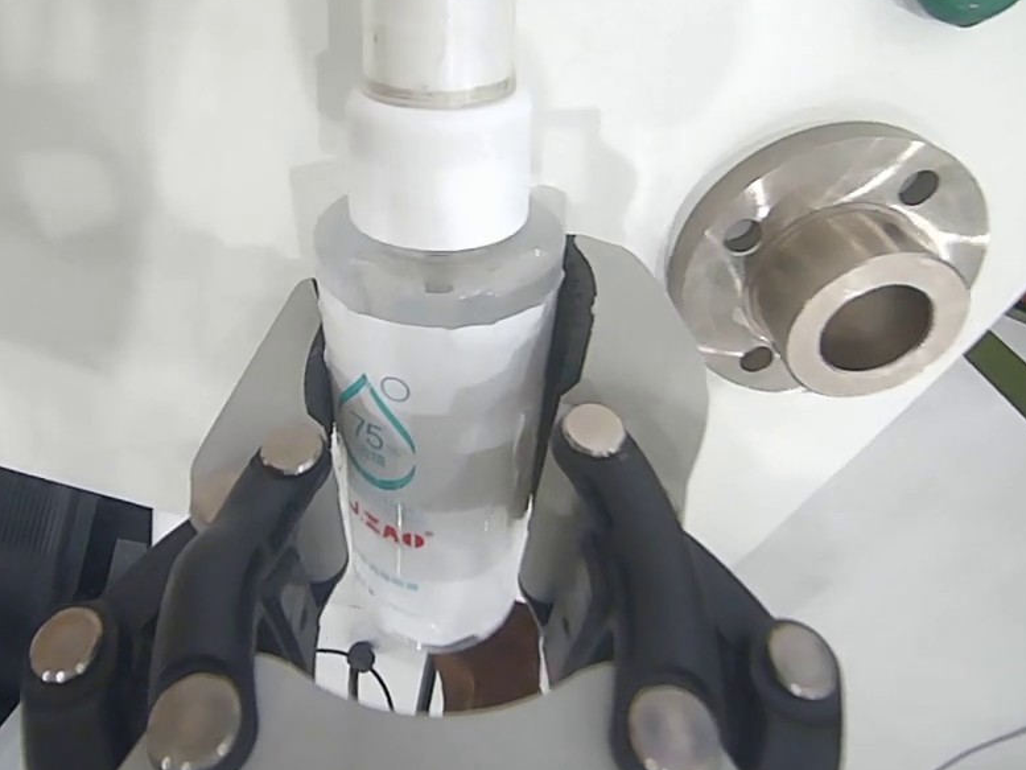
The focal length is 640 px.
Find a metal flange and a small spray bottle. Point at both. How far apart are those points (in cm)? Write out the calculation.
Metal flange: pixel (828, 263), depth ≈ 10.0 cm
Small spray bottle: pixel (436, 259), depth ≈ 9.1 cm
Gap in the image plane ≈ 6.3 cm
Depth gap = 10.0 − 9.1 = 0.9 cm
Total distance = √(gap in the image plane² + depth gap²) = √(6.3² + 0.9²) = 6.4 cm
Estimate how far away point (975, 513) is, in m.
1.13
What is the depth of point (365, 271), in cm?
9.2
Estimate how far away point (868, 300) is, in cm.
10.5
